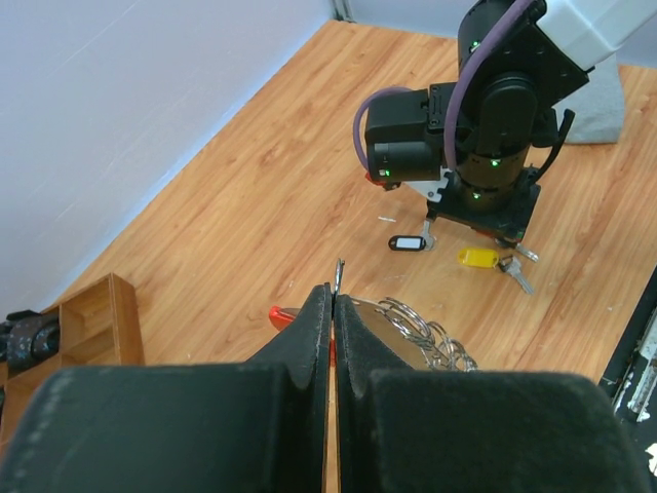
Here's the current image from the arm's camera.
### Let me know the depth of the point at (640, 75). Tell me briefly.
Close to 0.548 metres.

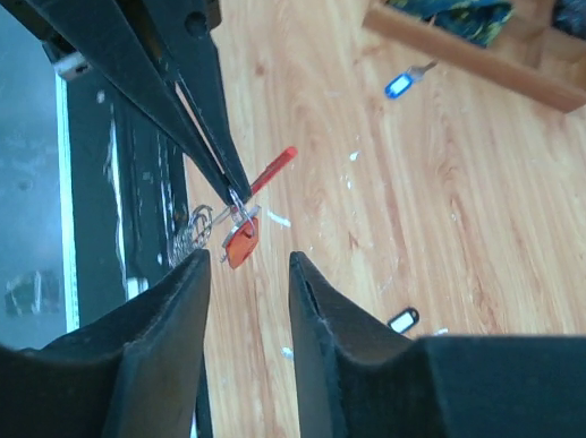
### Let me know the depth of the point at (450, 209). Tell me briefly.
Close to 0.614 metres.

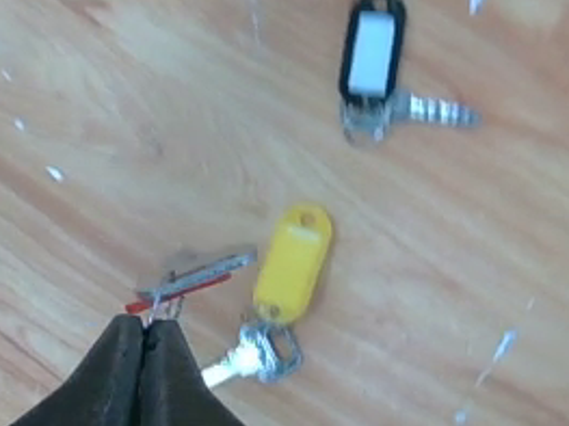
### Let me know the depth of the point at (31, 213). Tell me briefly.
Close to 0.342 metres.

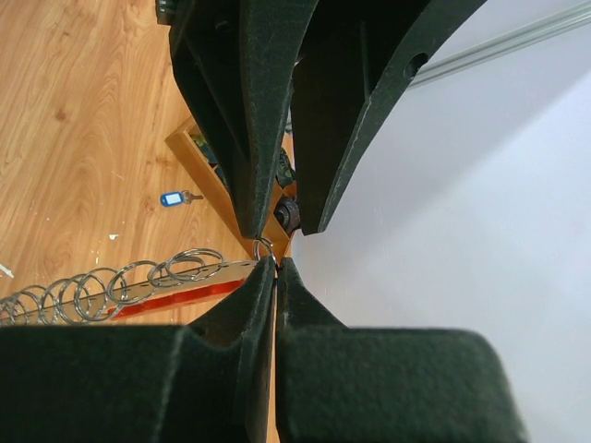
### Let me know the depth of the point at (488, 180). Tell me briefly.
Close to 0.748 metres.

